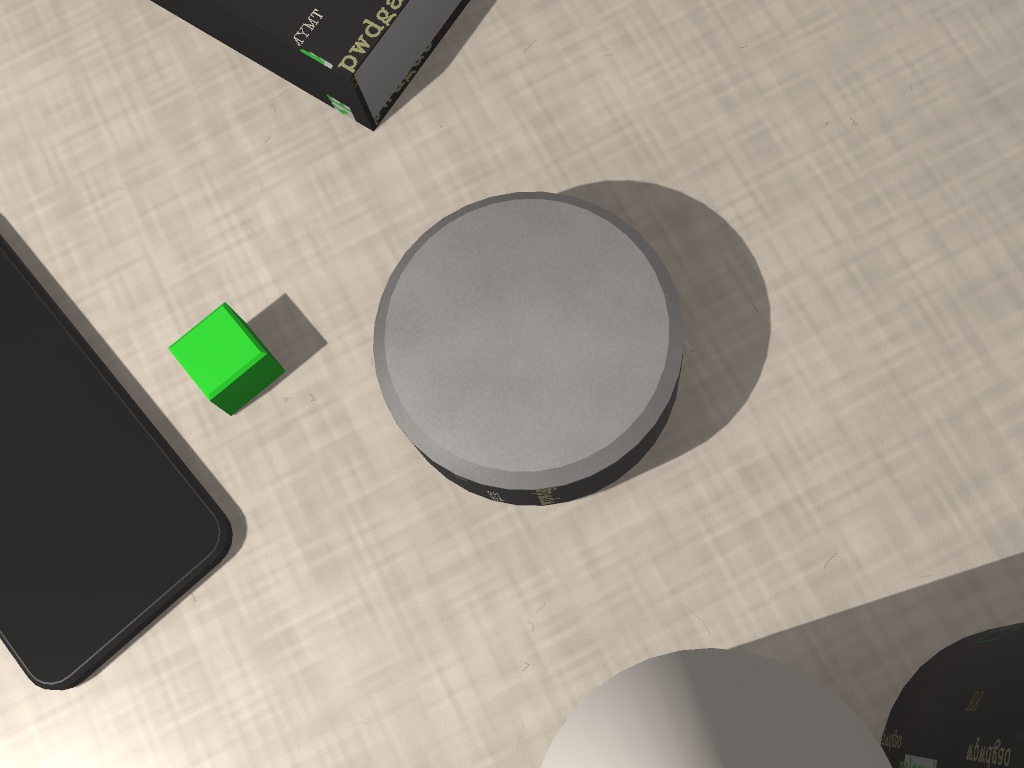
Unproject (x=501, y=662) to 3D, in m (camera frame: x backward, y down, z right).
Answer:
(-0.331, 0.078, -0.003)

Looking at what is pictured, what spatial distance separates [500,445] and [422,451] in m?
0.022

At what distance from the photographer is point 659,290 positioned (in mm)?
318

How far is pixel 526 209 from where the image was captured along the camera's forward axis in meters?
0.327

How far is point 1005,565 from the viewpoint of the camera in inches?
12.76

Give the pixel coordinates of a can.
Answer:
(530,347)

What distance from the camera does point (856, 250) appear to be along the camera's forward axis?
1.153ft

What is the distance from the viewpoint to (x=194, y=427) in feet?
1.173

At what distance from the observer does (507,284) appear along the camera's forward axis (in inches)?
12.69

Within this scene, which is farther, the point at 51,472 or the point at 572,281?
the point at 51,472

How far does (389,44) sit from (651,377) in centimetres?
13.4

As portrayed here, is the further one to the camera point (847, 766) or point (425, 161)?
point (425, 161)

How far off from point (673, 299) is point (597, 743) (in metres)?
0.167

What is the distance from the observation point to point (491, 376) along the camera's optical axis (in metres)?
0.316

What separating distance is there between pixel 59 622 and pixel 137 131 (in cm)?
15.8

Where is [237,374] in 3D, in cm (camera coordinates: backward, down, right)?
(-33.9, -0.3, -7.9)

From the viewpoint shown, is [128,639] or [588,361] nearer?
[588,361]

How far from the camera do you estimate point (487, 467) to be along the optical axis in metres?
0.310
